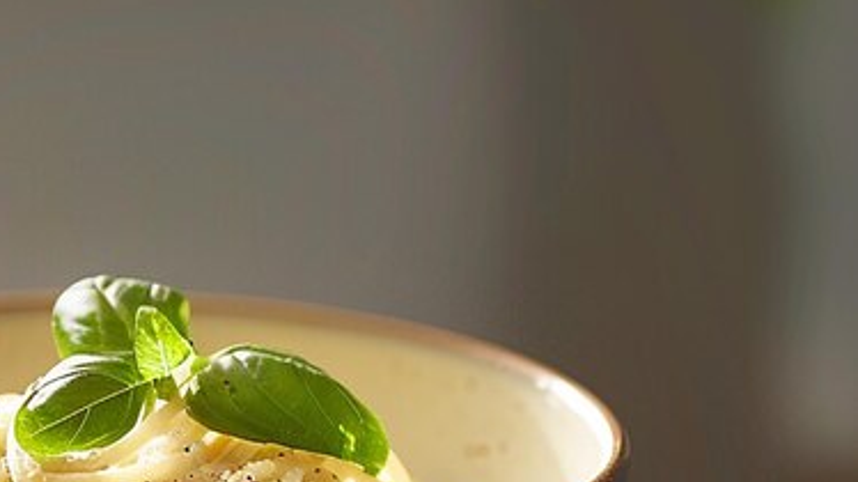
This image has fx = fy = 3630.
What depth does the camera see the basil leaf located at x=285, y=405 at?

About 59.5 centimeters.

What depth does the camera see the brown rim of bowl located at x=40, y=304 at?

The camera is 68.4 centimeters from the brown rim of bowl located at x=40, y=304.

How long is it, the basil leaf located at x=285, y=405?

Around 3.4 centimeters, longest side.

